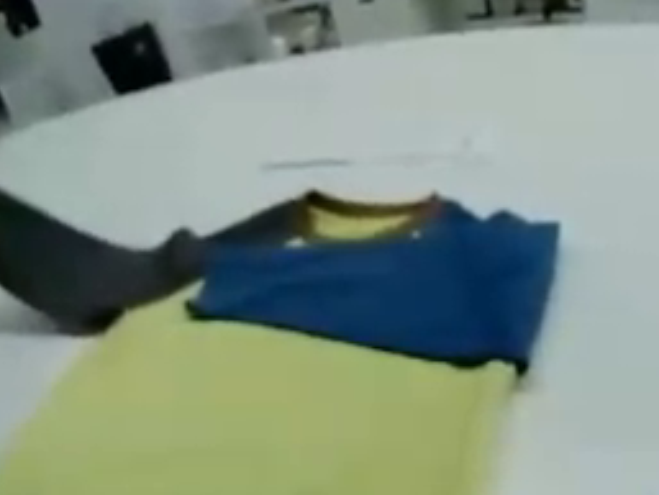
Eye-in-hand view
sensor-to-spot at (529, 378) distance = 30.3 cm.
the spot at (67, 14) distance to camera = 296.0 cm.
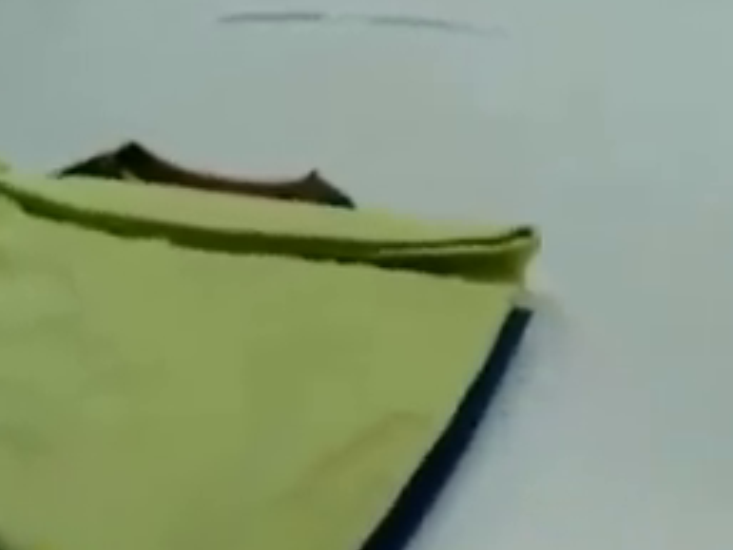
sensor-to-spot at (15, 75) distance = 57.9 cm.
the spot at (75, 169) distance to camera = 33.9 cm.
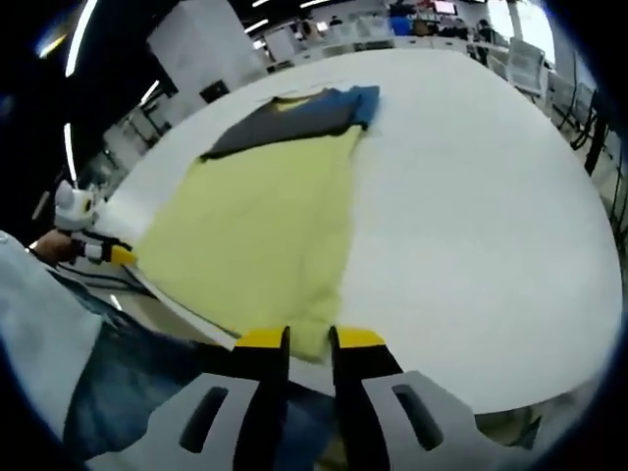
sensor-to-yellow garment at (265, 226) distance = 19.1 cm.
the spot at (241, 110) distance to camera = 55.4 cm.
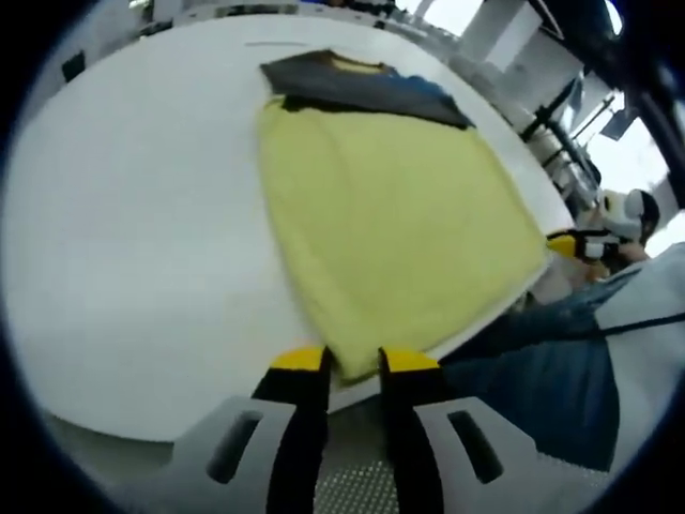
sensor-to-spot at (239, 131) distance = 17.1 cm.
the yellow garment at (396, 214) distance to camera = 18.0 cm.
